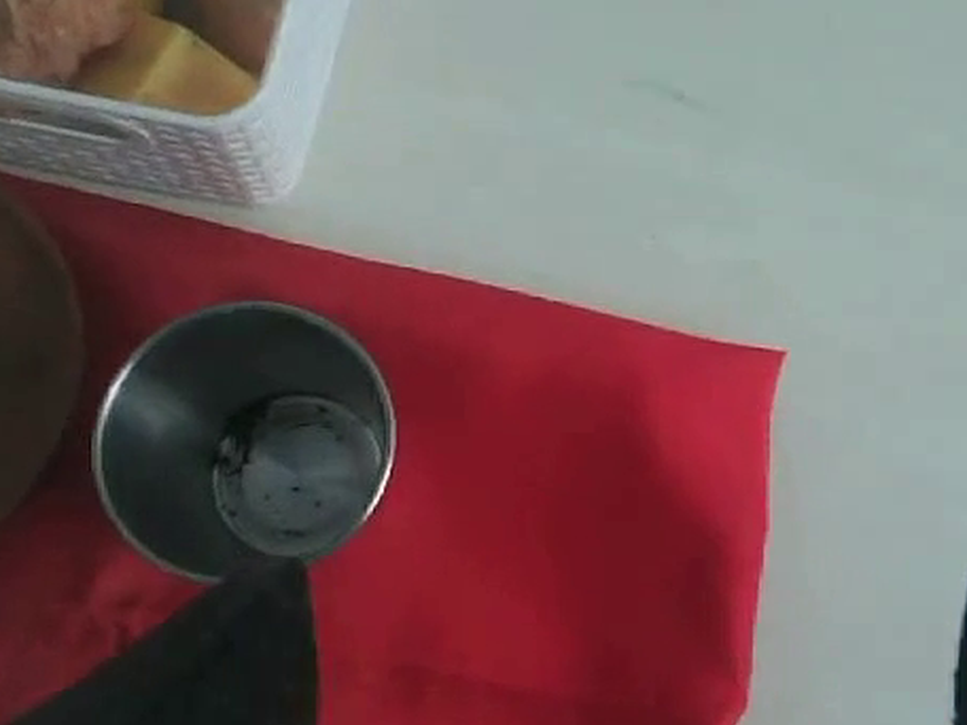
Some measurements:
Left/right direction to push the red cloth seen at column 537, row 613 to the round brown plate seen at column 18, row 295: left.
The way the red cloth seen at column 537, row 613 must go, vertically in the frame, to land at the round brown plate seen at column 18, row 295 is up.
